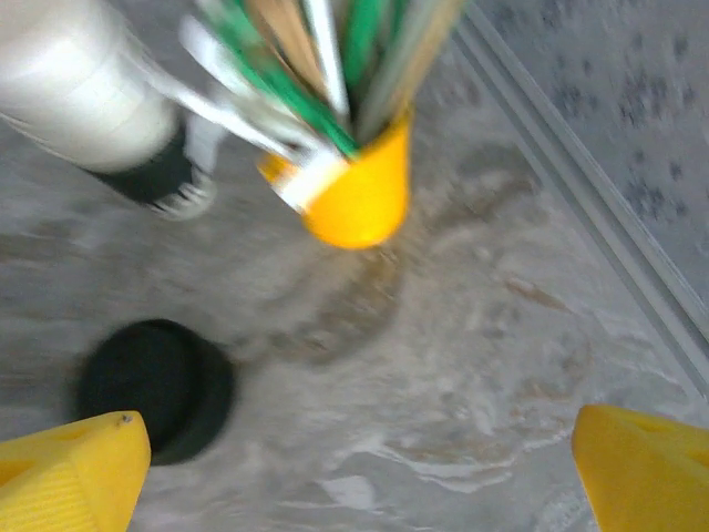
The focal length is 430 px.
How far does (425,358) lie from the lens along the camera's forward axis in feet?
1.001

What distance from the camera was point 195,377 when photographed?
26.8cm

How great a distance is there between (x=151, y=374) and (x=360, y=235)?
0.166 m

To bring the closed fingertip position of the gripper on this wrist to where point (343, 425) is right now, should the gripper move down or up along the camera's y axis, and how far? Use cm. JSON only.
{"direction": "down", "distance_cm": 7.3}

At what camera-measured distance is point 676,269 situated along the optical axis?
35.4 cm

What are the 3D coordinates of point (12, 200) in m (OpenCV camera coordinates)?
(-0.310, -0.060, 0.387)

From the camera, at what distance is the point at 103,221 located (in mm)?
370

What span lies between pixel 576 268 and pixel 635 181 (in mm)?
114

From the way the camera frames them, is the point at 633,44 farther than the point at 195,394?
Yes

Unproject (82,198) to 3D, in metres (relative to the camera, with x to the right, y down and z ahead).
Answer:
(-0.243, -0.060, 0.380)

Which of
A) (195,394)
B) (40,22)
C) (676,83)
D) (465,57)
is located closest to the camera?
(40,22)

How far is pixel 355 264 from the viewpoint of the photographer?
0.334 meters

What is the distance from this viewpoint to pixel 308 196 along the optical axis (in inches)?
10.15

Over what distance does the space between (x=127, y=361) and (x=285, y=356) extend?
10.2 centimetres

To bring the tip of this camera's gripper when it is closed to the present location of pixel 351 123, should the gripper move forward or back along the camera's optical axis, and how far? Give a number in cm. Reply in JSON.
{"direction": "forward", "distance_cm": 14.7}

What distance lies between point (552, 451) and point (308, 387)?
16.6 centimetres

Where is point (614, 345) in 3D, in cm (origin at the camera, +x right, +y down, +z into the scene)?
(17.8, 5.4, 29.6)

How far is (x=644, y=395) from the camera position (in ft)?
0.930

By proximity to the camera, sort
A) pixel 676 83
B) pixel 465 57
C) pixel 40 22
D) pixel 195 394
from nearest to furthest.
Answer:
1. pixel 40 22
2. pixel 195 394
3. pixel 676 83
4. pixel 465 57

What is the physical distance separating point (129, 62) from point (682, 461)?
282mm

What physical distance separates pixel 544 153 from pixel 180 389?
1.110ft

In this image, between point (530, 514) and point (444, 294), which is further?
point (444, 294)

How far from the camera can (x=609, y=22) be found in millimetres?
323

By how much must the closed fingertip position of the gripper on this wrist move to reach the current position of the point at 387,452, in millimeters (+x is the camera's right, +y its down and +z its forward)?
(20, 88, 193)

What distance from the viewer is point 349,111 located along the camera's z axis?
235mm

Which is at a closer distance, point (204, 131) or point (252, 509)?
point (252, 509)

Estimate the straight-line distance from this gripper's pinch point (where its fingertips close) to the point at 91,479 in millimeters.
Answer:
51
